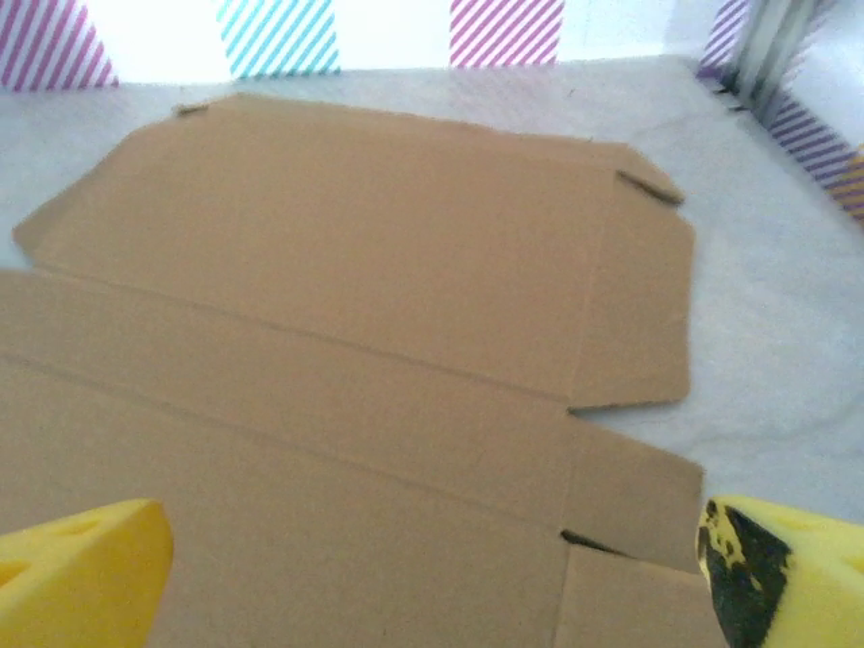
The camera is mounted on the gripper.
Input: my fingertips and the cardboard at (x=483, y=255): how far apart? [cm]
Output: 20.0
